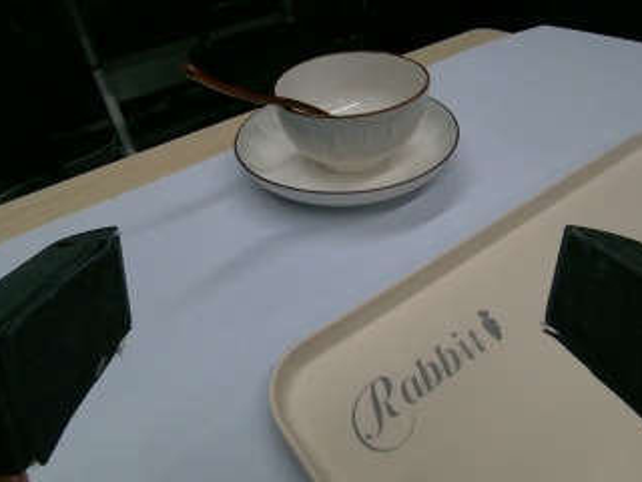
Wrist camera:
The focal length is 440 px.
**Question:** Please tell me the depth of point (602,398) as seen from the camera.
(1) 55.8 centimeters (2) 33.8 centimeters (3) 92.1 centimeters (4) 20.5 centimeters
**Answer:** 4

**Question:** How much distance separates the camera from the tray located at (502,400)?
(1) 39.8 centimeters (2) 76.2 centimeters (3) 20.8 centimeters (4) 145.9 centimeters
**Answer:** 3

**Question:** Measure the straight-line distance from the tray located at (502,400) to point (109,183).
(1) 4.2 centimeters (2) 38.8 centimeters (3) 8.7 centimeters (4) 18.4 centimeters
**Answer:** 2

**Question:** Which of point (93,276) and the bowl located at (354,99) is at the greater distance from the camera?
(1) point (93,276) (2) the bowl located at (354,99)
**Answer:** 2

**Question:** Depth estimate for point (528,352), please.
(1) 14.4 centimeters (2) 35.2 centimeters (3) 22.5 centimeters (4) 9.2 centimeters
**Answer:** 3

**Question:** Identify the one closer to the camera: point (440,244) or point (109,183).
(1) point (109,183) (2) point (440,244)
**Answer:** 2

**Question:** Which one is closer up, point (289,424) or point (143,141)?
(1) point (143,141) (2) point (289,424)
**Answer:** 2

**Question:** Straight-line distance, point (143,141) to the bowl located at (354,99)?
(1) 160.8 centimeters (2) 35.6 centimeters (3) 75.7 centimeters (4) 341.8 centimeters
**Answer:** 1

